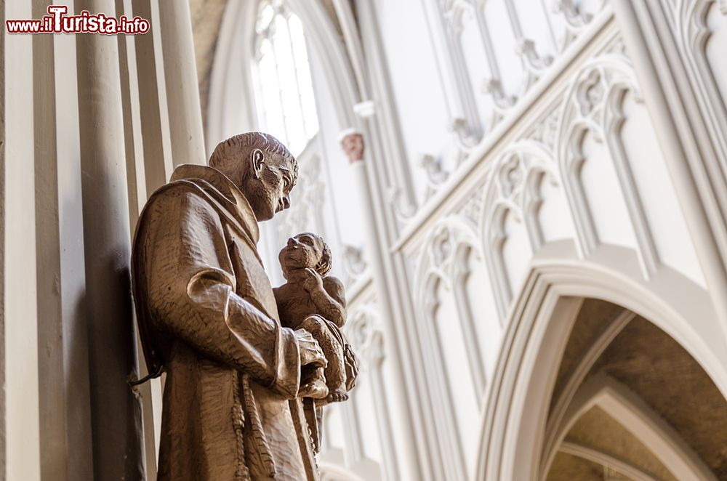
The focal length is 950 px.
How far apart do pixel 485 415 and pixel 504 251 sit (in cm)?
121

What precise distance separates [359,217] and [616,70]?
394cm

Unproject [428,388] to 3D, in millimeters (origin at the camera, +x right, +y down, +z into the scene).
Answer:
(518, 1178, 7602)

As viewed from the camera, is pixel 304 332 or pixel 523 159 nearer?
pixel 304 332

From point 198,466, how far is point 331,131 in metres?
8.97

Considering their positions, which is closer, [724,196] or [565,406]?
[724,196]

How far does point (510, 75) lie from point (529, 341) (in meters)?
2.03

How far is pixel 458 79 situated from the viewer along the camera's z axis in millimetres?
7867

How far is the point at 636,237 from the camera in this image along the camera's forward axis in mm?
5766

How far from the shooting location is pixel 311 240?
1905 mm

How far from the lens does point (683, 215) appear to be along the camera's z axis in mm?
5410

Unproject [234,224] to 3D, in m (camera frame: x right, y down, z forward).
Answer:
(-0.23, -0.03, 1.71)

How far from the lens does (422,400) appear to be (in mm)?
7594

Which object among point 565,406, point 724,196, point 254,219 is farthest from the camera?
point 565,406

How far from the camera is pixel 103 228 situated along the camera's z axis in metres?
1.77

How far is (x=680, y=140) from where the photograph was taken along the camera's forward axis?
209 inches

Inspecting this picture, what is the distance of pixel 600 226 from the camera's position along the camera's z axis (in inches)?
243

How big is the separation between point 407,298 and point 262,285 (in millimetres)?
6411

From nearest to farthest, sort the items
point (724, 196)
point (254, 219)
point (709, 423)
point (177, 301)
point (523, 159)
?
point (177, 301) < point (254, 219) < point (724, 196) < point (523, 159) < point (709, 423)

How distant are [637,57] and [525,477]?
3075mm

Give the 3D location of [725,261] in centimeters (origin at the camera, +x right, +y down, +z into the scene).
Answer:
(189, 11, 497)

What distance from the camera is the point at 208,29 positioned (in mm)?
13156

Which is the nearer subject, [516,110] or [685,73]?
[685,73]
